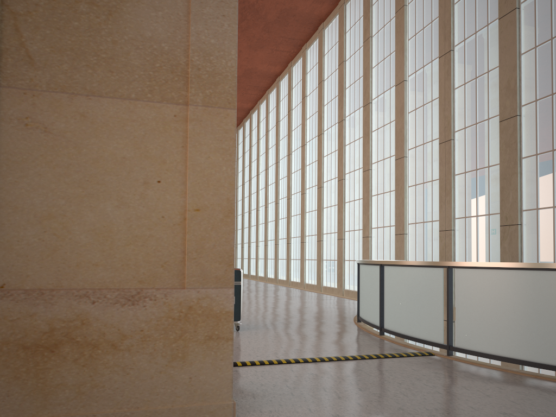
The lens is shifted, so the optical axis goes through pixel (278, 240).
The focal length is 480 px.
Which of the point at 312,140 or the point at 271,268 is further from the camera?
the point at 271,268

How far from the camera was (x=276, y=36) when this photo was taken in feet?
111

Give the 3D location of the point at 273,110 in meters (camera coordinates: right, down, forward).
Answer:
(-0.41, -11.58, 42.96)

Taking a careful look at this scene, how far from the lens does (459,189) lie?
18253mm

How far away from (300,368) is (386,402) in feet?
6.67

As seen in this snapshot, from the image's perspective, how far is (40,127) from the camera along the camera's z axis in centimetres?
499

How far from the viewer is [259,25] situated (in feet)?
105

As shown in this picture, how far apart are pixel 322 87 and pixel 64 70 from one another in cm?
2816

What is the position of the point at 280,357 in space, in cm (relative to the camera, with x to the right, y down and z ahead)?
(4, 213, 872)

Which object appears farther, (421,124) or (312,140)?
(312,140)

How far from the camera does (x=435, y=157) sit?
64.9 feet

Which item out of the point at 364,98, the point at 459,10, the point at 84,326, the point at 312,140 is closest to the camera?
the point at 84,326

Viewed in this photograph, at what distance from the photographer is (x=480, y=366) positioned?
26.8 ft

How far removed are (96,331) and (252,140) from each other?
4675 centimetres

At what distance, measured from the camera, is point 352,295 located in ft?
87.5

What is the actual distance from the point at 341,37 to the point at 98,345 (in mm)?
27619

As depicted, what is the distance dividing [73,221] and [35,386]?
1.72m

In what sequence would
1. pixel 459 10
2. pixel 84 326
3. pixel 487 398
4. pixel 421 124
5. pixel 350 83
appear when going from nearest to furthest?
pixel 84 326 → pixel 487 398 → pixel 459 10 → pixel 421 124 → pixel 350 83

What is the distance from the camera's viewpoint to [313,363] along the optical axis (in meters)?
8.25

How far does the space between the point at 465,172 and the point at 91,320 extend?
1602cm

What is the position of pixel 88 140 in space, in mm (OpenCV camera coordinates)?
(-2025, -1057, 5127)

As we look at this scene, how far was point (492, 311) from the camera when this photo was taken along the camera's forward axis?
814 centimetres

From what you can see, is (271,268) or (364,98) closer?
(364,98)
